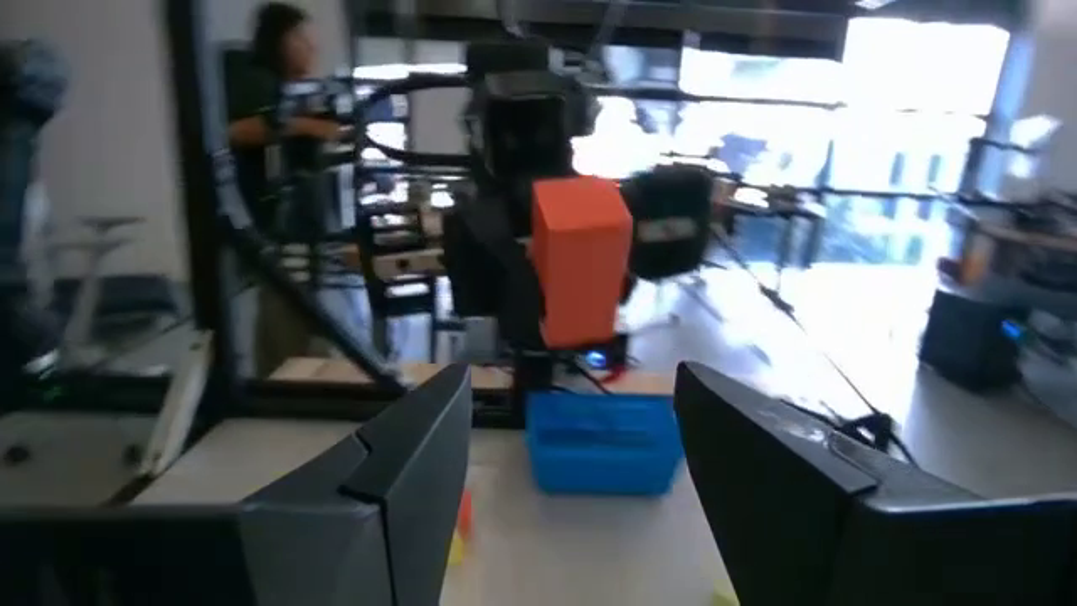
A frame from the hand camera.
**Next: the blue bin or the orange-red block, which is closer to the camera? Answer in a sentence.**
Weighing the blue bin against the orange-red block for camera distance, the nearer is the orange-red block.

